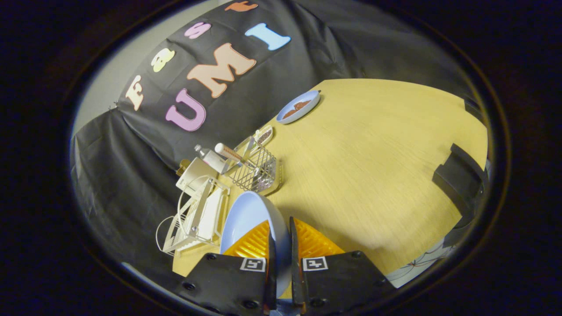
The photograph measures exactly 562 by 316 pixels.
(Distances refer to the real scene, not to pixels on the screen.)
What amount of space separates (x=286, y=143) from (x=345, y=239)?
13.54 inches

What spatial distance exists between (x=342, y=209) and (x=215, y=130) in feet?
3.066

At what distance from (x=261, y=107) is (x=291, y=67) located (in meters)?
0.333

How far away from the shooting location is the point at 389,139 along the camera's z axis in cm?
17.0

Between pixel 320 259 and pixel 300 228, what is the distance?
5.5cm

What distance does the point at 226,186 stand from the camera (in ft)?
1.438

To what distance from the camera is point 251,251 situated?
8.3 cm

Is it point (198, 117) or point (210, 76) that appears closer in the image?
point (210, 76)

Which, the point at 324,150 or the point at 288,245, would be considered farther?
the point at 324,150

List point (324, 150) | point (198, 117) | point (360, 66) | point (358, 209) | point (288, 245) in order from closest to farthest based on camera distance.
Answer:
1. point (288, 245)
2. point (358, 209)
3. point (324, 150)
4. point (360, 66)
5. point (198, 117)

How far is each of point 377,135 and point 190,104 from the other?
1.004m

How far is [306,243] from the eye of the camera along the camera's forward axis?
9.4 centimetres

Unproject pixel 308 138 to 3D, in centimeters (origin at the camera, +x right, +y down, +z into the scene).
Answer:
(6.0, -7.2, 34.9)

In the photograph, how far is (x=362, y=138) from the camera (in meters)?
0.217

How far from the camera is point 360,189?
157mm

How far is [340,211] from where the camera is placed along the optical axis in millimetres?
155

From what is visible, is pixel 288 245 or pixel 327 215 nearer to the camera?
pixel 288 245

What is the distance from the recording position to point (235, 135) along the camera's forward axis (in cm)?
90.0

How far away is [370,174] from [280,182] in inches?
7.06

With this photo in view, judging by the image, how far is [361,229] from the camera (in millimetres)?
118

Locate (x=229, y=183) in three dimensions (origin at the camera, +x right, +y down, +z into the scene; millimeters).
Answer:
(-205, 84, 506)

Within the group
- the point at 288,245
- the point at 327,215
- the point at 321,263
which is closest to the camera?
the point at 321,263

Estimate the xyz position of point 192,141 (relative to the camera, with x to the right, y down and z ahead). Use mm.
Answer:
(-661, -183, 877)
